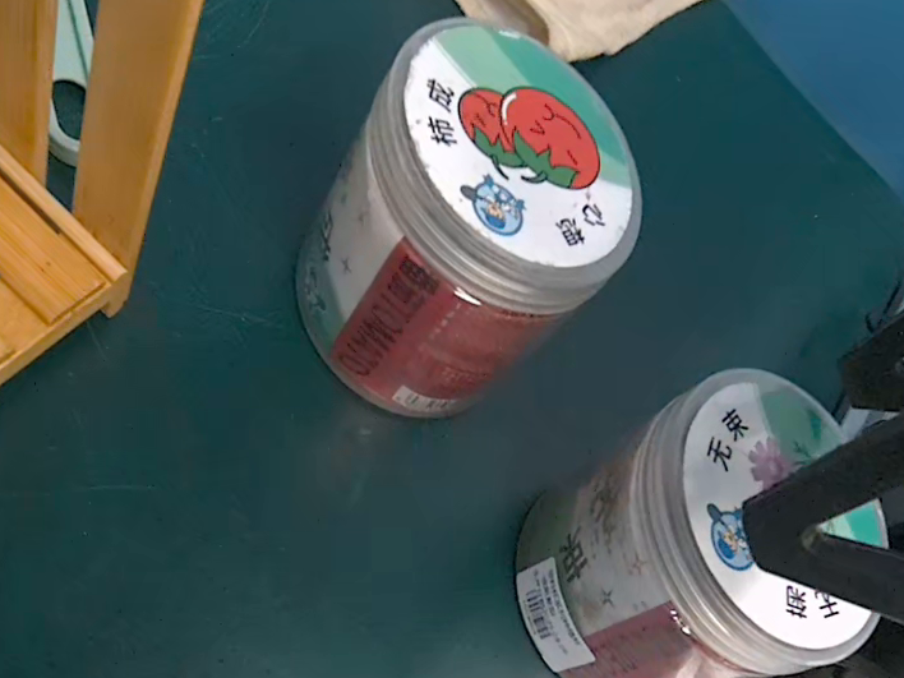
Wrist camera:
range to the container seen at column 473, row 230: 0.223 metres
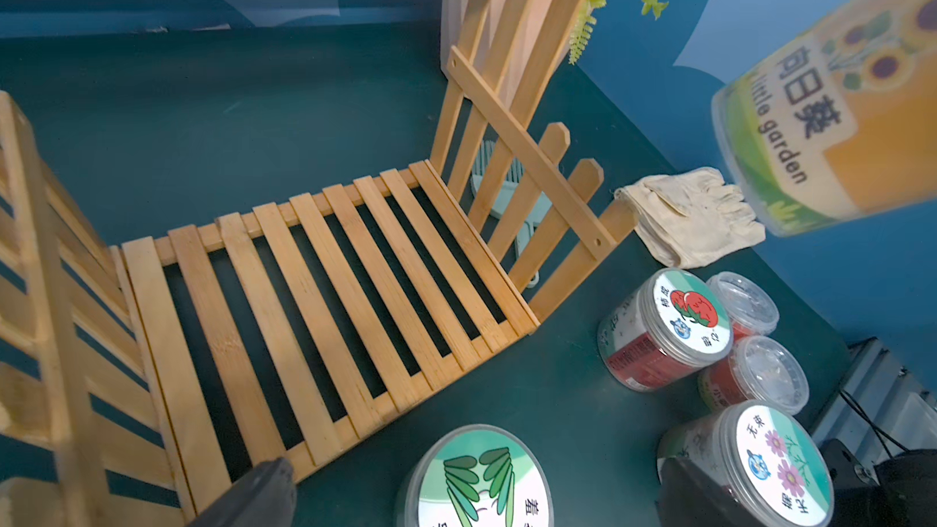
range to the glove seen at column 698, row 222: 0.523 metres
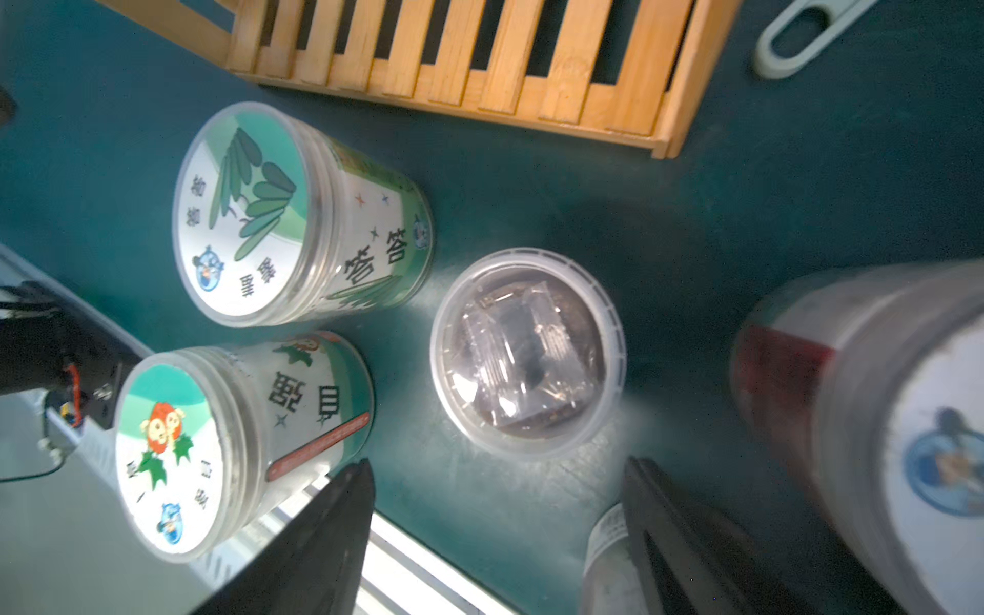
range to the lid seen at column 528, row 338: 0.123 metres
